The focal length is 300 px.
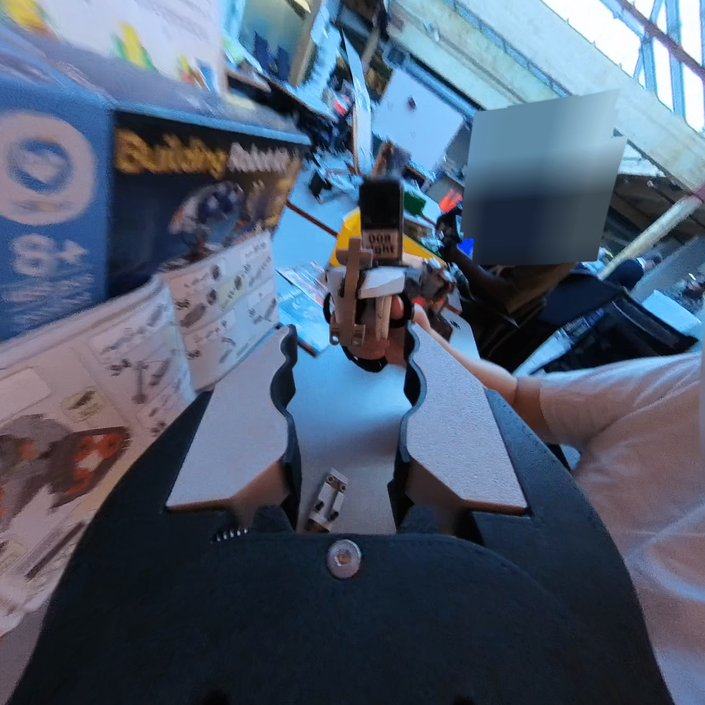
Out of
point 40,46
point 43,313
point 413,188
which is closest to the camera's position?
point 40,46

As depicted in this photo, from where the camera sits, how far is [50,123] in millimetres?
115

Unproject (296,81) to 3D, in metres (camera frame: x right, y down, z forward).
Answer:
(-0.875, -4.204, 4.591)

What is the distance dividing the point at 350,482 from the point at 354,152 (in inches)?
51.40

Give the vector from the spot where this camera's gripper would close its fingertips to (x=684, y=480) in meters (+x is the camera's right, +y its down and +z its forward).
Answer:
(0.319, 0.137, 0.131)

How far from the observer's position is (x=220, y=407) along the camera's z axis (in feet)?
0.283

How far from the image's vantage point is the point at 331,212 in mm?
1023

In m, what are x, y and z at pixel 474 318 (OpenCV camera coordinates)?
(0.525, -0.146, 1.272)

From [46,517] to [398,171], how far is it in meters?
1.639

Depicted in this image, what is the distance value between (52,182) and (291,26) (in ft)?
23.099

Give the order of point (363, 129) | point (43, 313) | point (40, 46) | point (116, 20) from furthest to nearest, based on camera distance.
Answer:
point (363, 129)
point (116, 20)
point (43, 313)
point (40, 46)

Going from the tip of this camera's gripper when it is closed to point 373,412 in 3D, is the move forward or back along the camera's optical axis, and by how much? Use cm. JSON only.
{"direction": "forward", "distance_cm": 26.0}

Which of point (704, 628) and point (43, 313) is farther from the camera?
point (704, 628)

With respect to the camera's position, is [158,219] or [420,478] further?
[158,219]

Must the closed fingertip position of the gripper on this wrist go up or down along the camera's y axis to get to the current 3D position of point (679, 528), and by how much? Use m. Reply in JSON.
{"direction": "down", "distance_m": 0.175}

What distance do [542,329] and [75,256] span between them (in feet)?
5.042

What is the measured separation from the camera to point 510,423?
0.080 metres

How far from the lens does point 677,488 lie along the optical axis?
0.935ft

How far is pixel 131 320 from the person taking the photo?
7.38 inches

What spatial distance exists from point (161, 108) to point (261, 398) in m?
0.172

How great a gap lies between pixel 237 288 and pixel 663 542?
48.2 cm

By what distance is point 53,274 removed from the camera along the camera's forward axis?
152mm

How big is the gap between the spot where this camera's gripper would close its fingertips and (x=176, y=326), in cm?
15.9

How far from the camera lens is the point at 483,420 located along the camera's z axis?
0.081 meters

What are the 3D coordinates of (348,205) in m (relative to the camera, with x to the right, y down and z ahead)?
(-0.017, -0.599, 1.204)

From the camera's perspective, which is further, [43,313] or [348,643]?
[43,313]

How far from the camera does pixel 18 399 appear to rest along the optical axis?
5.75 inches
